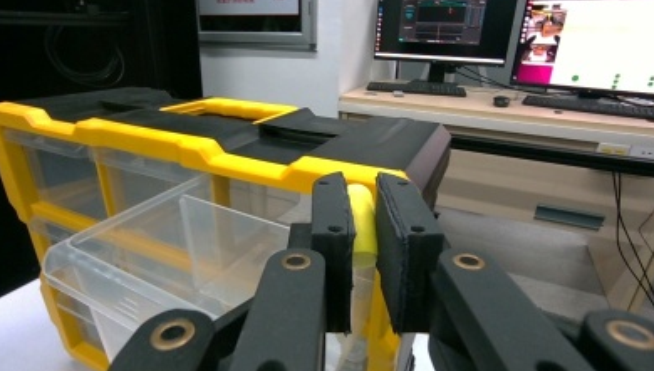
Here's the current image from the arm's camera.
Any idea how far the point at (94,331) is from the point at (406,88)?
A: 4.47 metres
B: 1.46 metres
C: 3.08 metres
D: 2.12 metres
B
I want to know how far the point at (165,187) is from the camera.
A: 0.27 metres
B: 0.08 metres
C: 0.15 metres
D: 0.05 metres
A
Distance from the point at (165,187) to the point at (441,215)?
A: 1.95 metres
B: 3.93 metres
A
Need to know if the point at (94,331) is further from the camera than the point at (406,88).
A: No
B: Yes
A
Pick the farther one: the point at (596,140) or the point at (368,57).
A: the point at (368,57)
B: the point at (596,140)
A
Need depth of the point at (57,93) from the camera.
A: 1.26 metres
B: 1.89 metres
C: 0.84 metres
A
